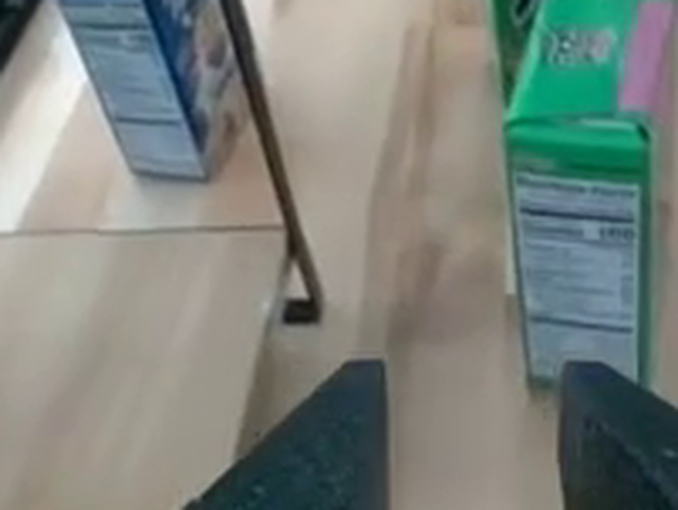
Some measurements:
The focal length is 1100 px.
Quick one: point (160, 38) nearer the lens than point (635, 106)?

no

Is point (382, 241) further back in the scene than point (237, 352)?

yes

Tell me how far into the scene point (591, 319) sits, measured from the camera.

344mm

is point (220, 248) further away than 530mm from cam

no

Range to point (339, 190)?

469mm

